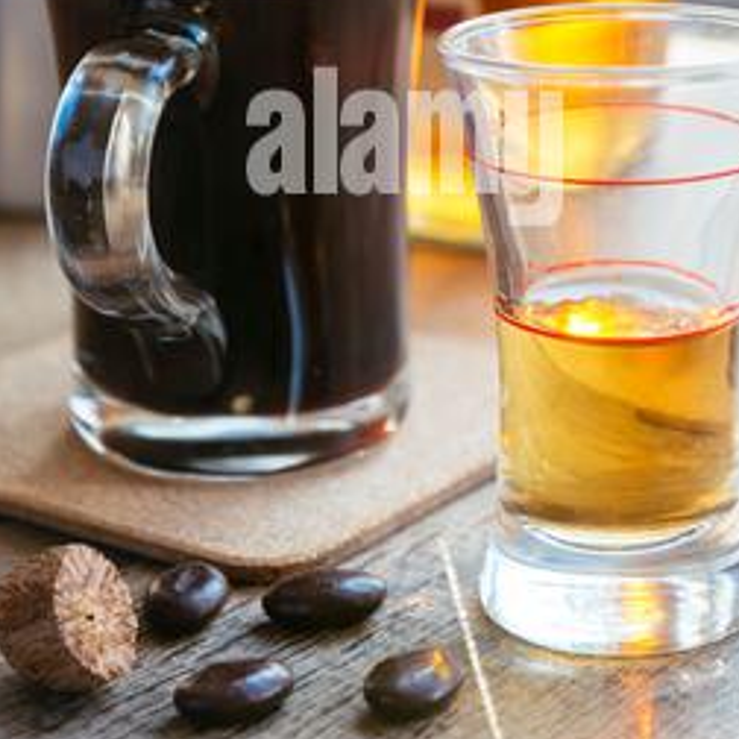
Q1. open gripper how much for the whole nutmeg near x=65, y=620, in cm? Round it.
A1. Roughly 2 centimeters.

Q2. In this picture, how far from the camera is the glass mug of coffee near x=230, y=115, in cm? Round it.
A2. Roughly 63 centimeters.

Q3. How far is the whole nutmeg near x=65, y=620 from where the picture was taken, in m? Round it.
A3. Roughly 0.57 meters.

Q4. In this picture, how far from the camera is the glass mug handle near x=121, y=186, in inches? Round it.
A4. Roughly 23 inches.

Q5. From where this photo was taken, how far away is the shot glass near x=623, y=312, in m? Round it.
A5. Roughly 0.58 meters.

